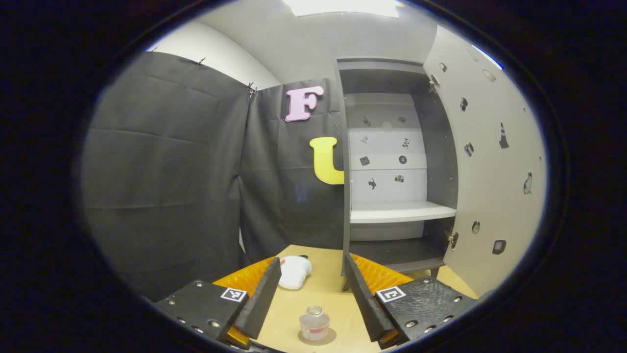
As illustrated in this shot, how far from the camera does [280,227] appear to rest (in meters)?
1.036

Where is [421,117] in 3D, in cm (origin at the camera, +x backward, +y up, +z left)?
(-58.8, 34.6, -54.4)

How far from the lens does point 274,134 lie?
108.9 cm

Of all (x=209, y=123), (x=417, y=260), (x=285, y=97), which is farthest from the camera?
(x=285, y=97)

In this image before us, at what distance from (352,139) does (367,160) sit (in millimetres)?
140

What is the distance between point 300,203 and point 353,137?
1.864 feet

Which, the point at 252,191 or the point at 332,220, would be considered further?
the point at 252,191

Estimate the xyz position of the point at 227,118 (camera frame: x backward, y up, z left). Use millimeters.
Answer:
(-996, 520, 655)

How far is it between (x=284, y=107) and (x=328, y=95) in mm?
361

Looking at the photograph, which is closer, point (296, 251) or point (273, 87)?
point (296, 251)

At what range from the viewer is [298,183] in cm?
100.6

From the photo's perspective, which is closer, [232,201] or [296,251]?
[296,251]

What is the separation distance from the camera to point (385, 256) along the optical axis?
0.484 m

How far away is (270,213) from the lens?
3.449 feet

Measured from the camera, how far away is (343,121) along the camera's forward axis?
42.5cm

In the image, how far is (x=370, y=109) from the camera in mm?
714

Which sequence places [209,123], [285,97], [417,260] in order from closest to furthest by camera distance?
[417,260] < [209,123] < [285,97]

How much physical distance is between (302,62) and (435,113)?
2525 millimetres

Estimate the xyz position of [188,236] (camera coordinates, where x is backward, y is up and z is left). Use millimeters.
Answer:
(-634, -382, 718)

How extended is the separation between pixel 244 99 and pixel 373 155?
4.060ft

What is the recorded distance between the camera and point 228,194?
989 mm

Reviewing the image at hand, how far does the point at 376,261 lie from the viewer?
46.1cm

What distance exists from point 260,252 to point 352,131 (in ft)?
3.930
